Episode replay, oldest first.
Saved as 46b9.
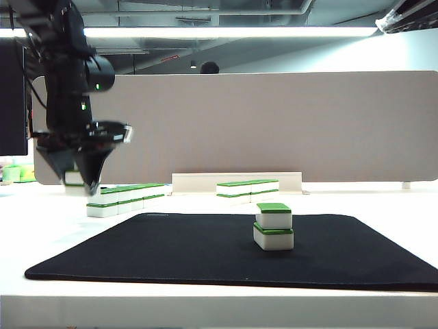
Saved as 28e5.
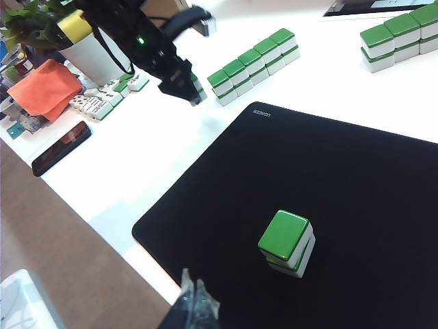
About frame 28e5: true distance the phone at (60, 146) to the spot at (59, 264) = 47.8 in
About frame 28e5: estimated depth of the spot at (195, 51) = 30.5 in
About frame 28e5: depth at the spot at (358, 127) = 15.3 in
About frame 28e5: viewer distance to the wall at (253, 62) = 20.9 in
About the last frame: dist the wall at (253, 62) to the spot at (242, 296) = 14.8 in
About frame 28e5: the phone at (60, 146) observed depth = 28.2 in
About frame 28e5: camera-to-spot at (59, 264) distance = 65.5 in
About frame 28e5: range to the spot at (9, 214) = 89.1 in
